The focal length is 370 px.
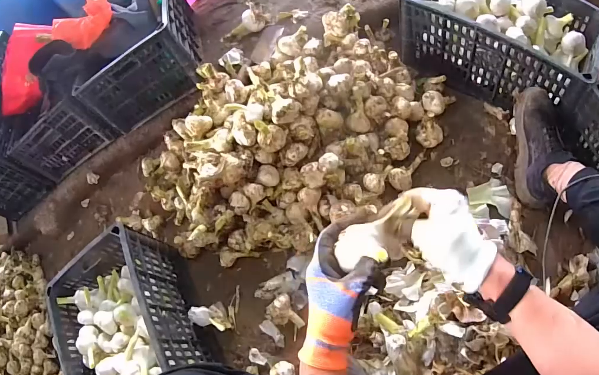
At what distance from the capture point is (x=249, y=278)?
772 millimetres

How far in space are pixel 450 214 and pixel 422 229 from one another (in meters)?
0.034

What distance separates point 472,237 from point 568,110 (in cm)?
52.7

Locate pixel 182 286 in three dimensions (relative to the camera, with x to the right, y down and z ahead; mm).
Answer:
(-274, 217, 785)

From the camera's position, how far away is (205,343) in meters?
0.716

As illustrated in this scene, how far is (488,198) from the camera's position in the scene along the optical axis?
2.296 feet

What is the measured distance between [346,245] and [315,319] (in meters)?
0.085

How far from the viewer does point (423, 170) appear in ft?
2.468

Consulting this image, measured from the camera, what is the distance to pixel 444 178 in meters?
0.743

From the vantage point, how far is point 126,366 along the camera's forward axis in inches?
22.24

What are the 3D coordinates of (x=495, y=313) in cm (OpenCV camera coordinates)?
(20.4, 12.5, 32.2)

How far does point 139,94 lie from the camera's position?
84.0cm

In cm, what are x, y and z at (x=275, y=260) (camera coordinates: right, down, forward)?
(-5.2, 15.6, 77.7)

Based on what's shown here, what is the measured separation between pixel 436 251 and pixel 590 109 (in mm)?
545

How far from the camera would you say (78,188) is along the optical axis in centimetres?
97.6

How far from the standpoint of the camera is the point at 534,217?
0.680m

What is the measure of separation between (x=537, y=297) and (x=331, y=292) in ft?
0.705
